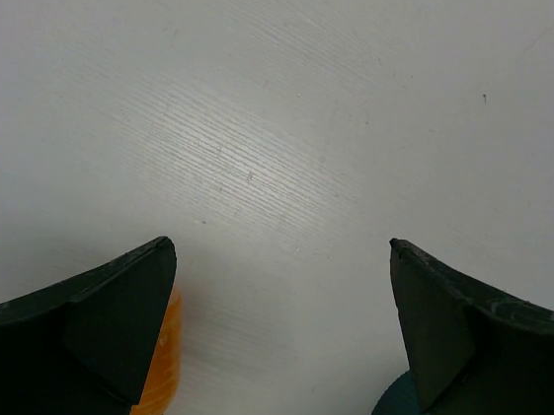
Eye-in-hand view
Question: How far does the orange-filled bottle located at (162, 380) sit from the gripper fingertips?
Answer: It's 0.156 m.

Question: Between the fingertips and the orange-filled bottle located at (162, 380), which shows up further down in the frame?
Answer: The orange-filled bottle located at (162, 380) is further down in the frame.

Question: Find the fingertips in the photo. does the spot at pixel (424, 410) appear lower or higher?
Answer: The spot at pixel (424, 410) is lower in the photo.

